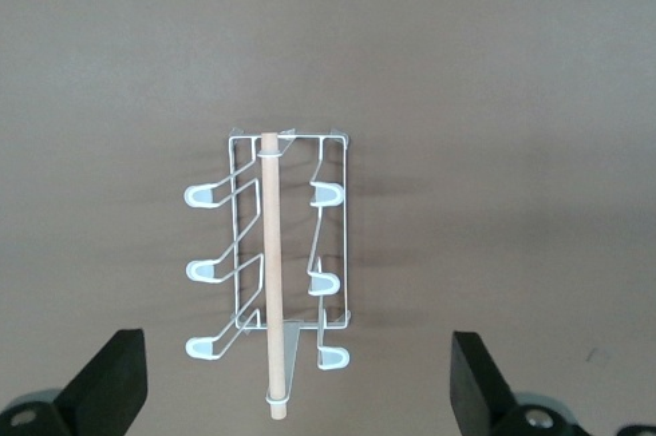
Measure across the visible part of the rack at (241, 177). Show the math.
Actual size ≈ 23.3 cm
Edge pixels: (266, 132), (268, 402)
Size in pixels = sqrt((268 - 266)^2 + (402 - 132)^2) = 270 px
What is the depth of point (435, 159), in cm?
59.3
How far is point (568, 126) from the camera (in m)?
0.587
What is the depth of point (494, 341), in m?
0.621
